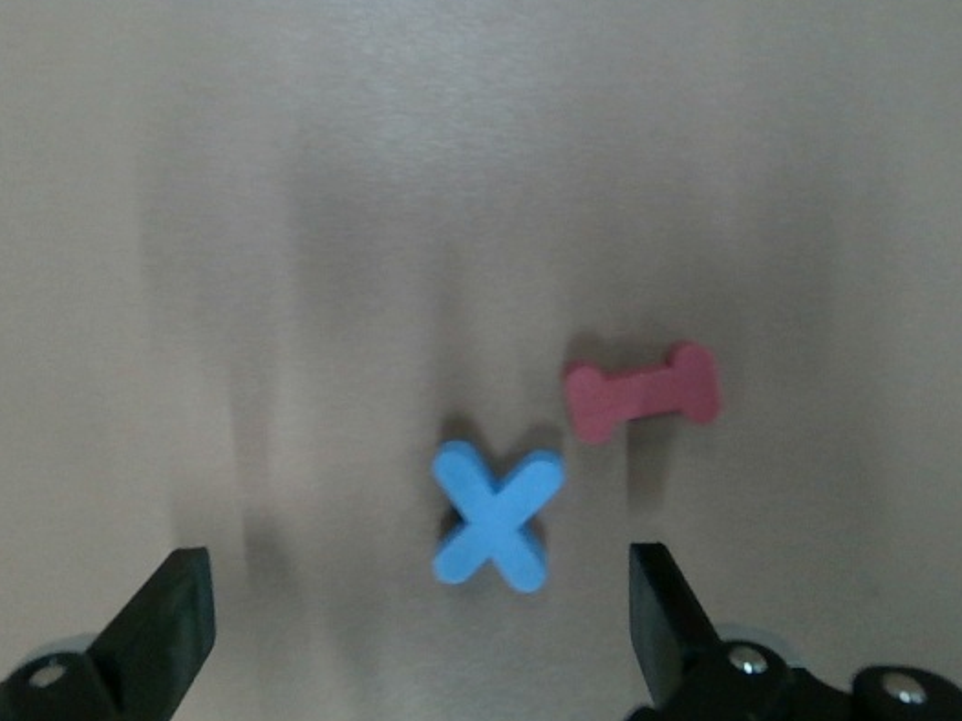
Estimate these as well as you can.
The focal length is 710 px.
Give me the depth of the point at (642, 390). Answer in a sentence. In camera coordinates, the point at (642, 390) has a depth of 6.1 in.
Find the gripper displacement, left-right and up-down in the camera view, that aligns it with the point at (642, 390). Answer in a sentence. Aligning the claw with the point at (642, 390) in the gripper frame takes 1.9 in right and 1.6 in up.
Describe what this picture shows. Two small flat pieces, a blue X and a pinkish-red bone shape, lie on a plain greyish surface in front of two dark gripper fingers.
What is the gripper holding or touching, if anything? Nothing; its fingers are open.
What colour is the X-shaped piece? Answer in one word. Blue
